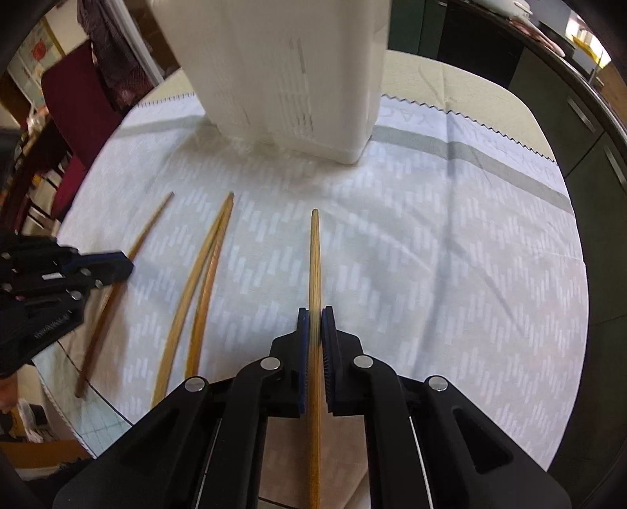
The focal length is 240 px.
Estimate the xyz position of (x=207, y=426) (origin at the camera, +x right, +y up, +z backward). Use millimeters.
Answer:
(-32, -52, -56)

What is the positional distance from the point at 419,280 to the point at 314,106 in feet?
0.388

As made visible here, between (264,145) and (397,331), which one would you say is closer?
(397,331)

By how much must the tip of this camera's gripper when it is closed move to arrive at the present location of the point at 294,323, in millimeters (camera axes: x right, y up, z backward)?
(-11, 1, -2)

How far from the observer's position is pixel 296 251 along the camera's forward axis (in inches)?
5.71

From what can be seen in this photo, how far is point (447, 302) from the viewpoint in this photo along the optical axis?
12.5cm

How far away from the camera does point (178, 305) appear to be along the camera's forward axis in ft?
0.463

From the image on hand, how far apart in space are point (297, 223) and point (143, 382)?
0.524 ft

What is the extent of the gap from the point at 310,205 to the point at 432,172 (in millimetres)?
95

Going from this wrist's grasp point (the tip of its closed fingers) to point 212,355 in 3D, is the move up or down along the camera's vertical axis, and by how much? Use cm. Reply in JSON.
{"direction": "down", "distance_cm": 2.2}

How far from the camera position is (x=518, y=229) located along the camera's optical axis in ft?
0.439

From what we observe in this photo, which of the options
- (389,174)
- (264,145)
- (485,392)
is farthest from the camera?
(264,145)

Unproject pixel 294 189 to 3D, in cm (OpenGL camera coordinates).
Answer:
(-1.1, 4.7, -16.0)

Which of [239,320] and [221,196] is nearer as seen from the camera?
[239,320]

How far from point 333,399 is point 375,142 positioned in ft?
0.572

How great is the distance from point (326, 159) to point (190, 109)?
19.2 centimetres

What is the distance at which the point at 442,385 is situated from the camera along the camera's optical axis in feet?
0.203

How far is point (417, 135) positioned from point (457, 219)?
8.2 centimetres

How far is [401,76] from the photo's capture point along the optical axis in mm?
205

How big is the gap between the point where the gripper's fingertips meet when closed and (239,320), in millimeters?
44

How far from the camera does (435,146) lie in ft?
0.537

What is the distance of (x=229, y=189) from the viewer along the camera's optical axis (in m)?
0.167

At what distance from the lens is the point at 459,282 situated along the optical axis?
0.128 m

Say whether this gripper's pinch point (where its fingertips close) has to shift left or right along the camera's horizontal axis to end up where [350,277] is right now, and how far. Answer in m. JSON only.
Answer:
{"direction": "right", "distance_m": 0.021}

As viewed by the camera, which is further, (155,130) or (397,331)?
(155,130)

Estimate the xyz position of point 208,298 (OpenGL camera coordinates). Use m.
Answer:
(-0.065, -0.025, -0.140)

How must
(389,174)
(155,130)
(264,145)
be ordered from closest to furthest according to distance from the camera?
(389,174)
(264,145)
(155,130)
